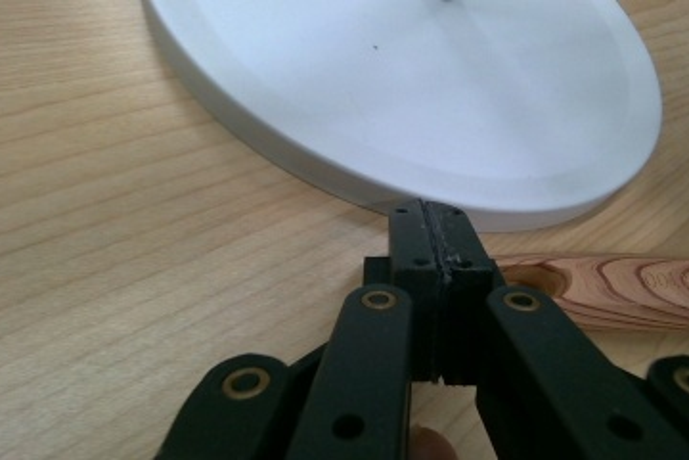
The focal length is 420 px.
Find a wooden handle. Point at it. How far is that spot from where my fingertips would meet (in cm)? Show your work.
Where the fingertips would meet: pixel (420, 237), depth ≈ 11.2 cm
Wooden handle: pixel (628, 292), depth ≈ 10.8 cm
Forward = object depth − fingertip depth = 10.8 − 11.2 = -0.4 cm
Right of the fingertips ≈ 5.4 cm
Down from the fingertips ≈ 1.4 cm
Total distance = √(forward² + right² + down²) = √((-0.4)² + 5.4² + 1.4²) = 5.6 cm
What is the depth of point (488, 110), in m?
0.14
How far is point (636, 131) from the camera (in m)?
0.15
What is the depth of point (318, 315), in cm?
9.8
